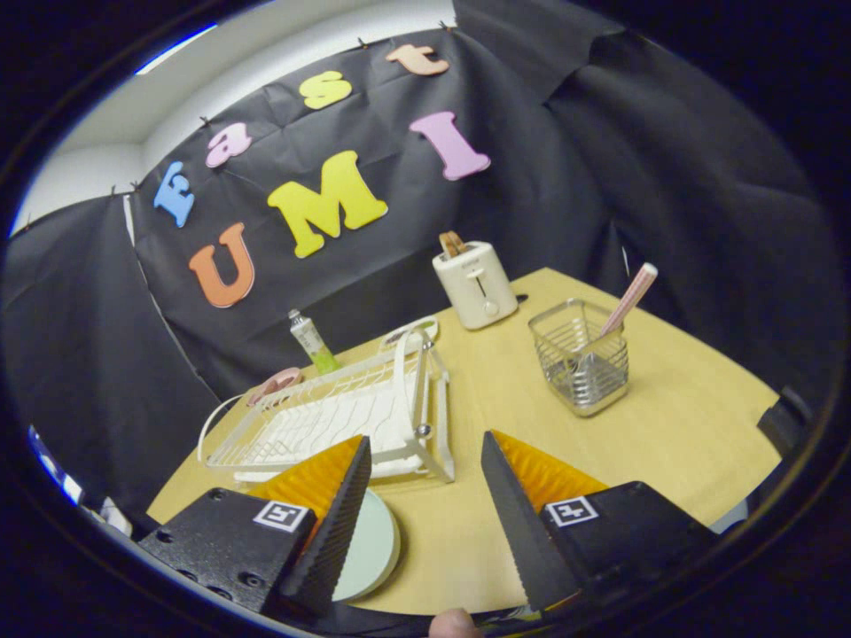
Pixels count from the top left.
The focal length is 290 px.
To pick up the cream toaster located at (475,283), how wide is it across?
My estimate is 12.2 centimetres.

How far back from the lens is the cream toaster located at (475,283)?
The camera is 53.0 centimetres from the cream toaster located at (475,283).

What distance is the small green tube located at (311,341) from the camera at?
Its depth is about 68.2 centimetres.

